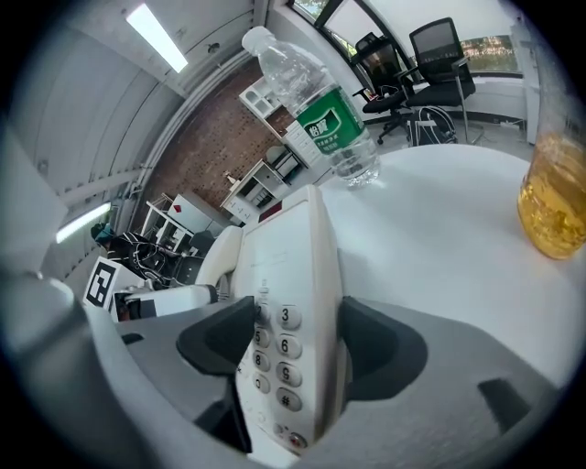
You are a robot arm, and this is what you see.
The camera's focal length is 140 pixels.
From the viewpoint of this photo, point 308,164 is 2.46 metres away.
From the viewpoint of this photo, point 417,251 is 0.09 metres away.
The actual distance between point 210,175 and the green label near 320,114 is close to 3.35 metres.
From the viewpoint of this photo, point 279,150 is 2.66 metres away.
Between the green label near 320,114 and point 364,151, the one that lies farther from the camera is point 364,151.
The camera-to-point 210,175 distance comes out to 2.66 metres.
